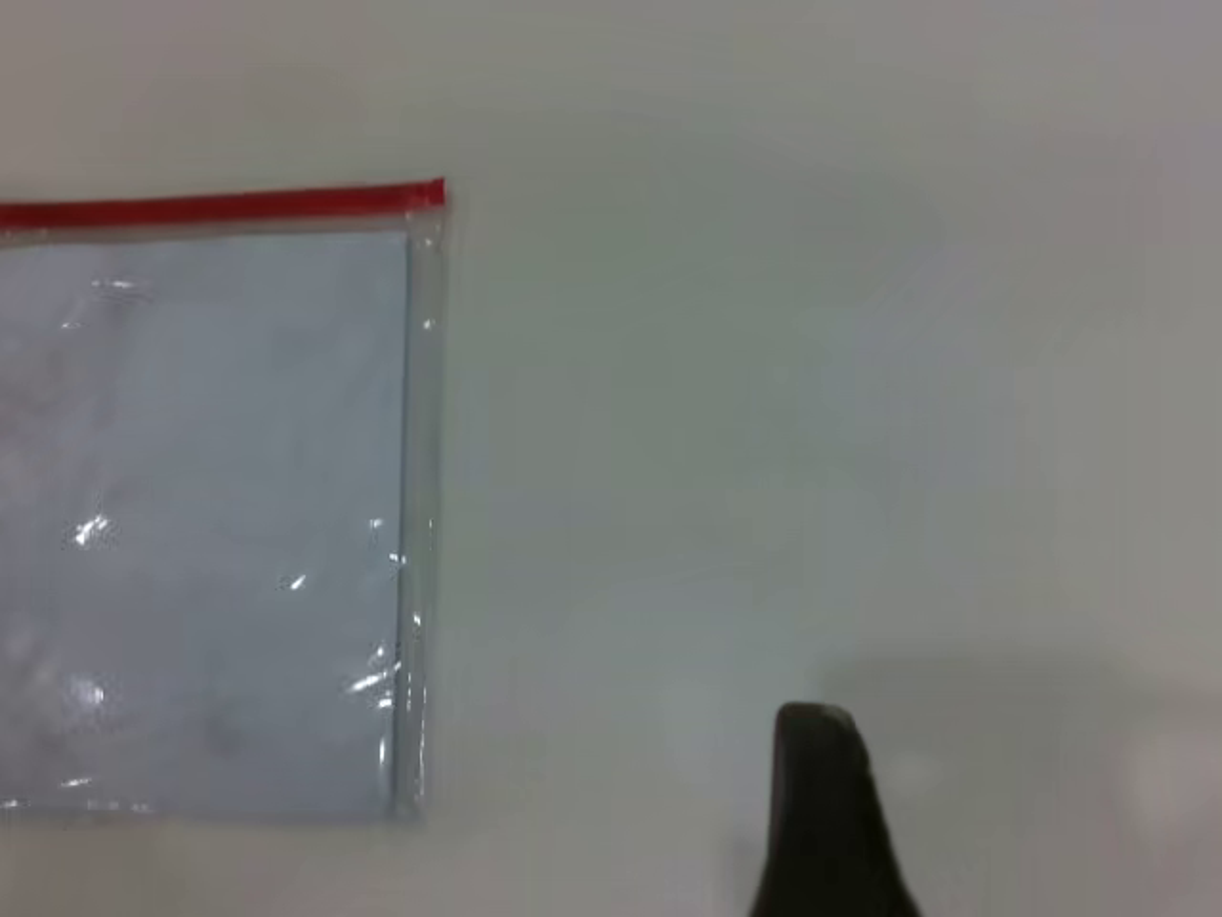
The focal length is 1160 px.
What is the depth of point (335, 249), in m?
0.457
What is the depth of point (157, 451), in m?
0.447
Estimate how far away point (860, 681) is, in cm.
39.9
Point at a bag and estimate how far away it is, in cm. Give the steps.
Position in the image: (210, 516)
Endpoints: (224, 195), (224, 818)
Apparent size = 818 − 195 = 623 px
True size ≈ 23.8 cm
Distance = focal length × true size ÷ apparent size = 1160 × 23.8 ÷ 623 = 44.3 cm
